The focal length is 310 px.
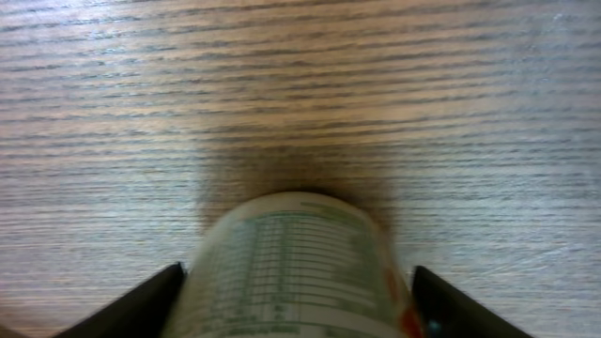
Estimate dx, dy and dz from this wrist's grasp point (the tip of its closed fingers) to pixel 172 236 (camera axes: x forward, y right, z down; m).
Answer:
(0.010, -0.043, -0.011)

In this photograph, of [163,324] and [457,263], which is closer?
[163,324]

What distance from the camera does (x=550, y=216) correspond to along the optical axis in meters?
0.097

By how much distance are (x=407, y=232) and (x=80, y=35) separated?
10.9 cm

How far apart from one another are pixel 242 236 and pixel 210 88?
39 millimetres

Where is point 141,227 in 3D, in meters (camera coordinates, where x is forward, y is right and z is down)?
(0.104, -0.054, 0.020)

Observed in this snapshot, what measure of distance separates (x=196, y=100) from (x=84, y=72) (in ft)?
0.098

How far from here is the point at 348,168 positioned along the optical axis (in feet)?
0.298

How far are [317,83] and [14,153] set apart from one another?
0.093 meters

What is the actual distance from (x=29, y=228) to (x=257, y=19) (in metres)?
0.107

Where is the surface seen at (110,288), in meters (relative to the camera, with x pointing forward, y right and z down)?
(0.119, -0.074, 0.048)

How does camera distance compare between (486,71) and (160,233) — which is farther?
(160,233)

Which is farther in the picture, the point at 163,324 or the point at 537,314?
the point at 537,314

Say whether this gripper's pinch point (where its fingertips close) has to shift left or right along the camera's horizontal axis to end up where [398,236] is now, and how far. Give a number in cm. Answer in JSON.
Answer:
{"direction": "right", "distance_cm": 3.4}

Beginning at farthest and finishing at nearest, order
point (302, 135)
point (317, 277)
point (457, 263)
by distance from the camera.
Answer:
point (457, 263) > point (302, 135) > point (317, 277)

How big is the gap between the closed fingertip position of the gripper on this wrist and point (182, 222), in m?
0.042

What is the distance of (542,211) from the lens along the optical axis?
0.097m

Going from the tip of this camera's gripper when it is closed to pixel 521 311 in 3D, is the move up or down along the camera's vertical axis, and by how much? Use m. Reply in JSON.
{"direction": "down", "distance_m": 0.022}

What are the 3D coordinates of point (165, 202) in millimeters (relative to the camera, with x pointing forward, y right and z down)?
(98, -43, 11)

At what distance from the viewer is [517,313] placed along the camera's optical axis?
120mm

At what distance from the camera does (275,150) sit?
89 millimetres

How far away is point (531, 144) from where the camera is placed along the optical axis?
85 mm

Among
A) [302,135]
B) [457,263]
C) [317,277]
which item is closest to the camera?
[317,277]

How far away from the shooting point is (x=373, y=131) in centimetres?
8.5

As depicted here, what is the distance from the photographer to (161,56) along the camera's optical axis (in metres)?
0.077

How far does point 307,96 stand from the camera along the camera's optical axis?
8.1 cm

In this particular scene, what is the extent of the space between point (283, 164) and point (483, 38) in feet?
0.198
